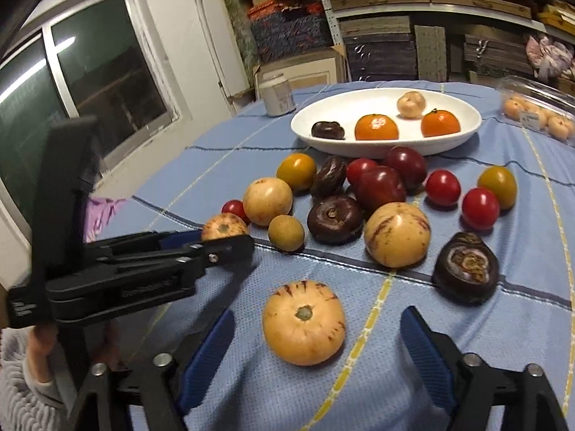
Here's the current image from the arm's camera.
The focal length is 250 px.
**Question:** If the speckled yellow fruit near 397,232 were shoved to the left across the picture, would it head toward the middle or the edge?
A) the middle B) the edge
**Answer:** A

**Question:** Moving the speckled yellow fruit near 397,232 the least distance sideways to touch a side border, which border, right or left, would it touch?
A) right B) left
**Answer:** A

